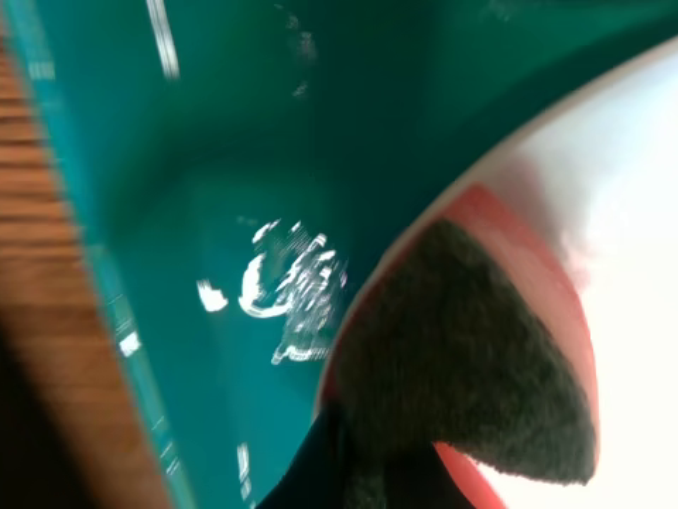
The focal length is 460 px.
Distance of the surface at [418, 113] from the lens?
8.5 cm
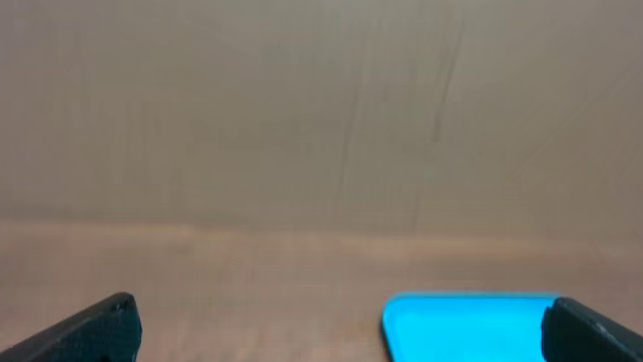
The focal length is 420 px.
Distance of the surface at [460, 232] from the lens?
75.2 cm
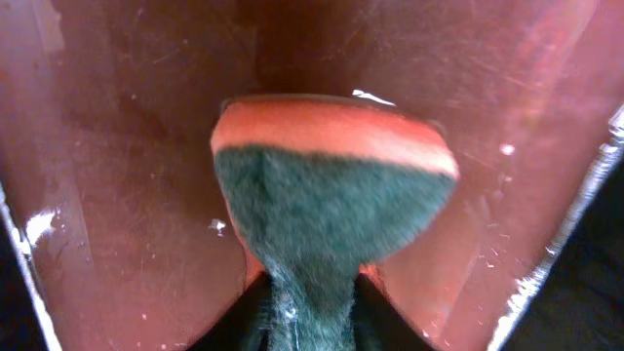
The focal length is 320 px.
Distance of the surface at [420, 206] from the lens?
7.3 cm
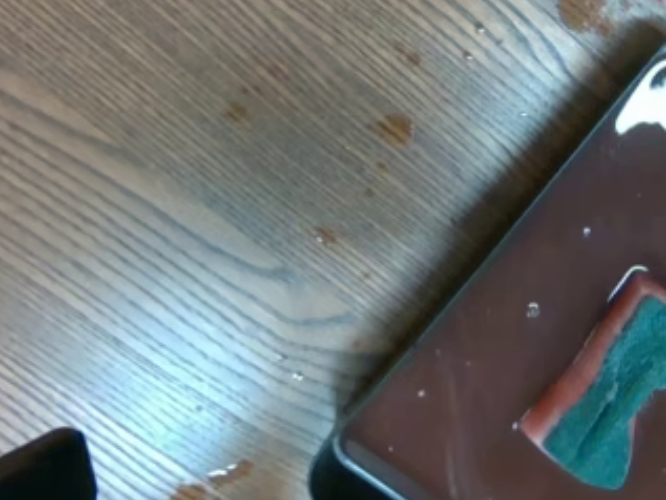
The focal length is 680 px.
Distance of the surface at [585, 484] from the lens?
33.7 cm
